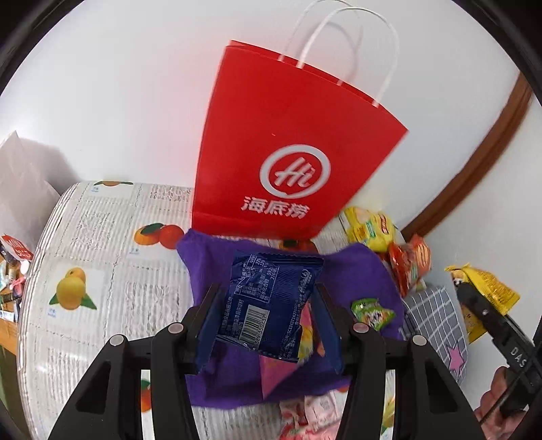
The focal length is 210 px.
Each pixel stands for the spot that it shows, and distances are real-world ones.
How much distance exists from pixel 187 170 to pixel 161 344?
0.343 m

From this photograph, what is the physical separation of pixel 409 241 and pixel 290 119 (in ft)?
2.214

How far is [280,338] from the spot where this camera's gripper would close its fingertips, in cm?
3.6

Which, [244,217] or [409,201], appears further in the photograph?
[409,201]

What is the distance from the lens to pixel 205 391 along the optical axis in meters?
0.163

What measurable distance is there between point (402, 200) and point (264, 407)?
0.603m

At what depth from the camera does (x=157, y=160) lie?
12.42 inches

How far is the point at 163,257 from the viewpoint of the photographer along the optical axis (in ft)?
0.914

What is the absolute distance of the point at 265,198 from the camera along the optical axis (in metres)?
0.271

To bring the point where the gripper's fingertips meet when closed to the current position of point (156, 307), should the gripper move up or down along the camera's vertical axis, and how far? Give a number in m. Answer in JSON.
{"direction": "down", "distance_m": 0.060}

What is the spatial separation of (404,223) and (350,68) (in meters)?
0.586

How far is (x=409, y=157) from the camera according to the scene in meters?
0.380

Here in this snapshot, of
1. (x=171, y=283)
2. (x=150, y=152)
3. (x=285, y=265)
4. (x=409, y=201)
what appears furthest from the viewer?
(x=409, y=201)

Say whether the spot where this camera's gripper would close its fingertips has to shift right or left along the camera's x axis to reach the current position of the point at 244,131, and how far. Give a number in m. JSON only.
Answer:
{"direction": "left", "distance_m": 0.023}

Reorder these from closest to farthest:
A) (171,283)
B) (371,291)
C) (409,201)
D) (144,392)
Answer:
(144,392), (171,283), (371,291), (409,201)

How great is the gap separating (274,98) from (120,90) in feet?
0.797

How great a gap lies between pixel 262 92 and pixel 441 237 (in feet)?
2.355

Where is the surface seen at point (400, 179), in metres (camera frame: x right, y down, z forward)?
(0.341, -0.144, 0.440)

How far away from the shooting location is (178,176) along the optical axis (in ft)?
1.159

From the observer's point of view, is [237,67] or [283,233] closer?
[237,67]

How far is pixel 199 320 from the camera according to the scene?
0.265 ft

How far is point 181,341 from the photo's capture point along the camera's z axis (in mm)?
68

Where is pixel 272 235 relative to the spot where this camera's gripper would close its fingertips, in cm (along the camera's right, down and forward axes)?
(0.8, -3.4, 22.2)

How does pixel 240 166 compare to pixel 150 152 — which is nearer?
pixel 240 166

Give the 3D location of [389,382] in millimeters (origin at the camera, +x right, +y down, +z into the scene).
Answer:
(221, 266, 256)

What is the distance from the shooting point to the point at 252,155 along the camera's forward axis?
21.1 cm

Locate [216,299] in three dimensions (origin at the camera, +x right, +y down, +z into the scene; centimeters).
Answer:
(-2.5, 3.2, 9.9)
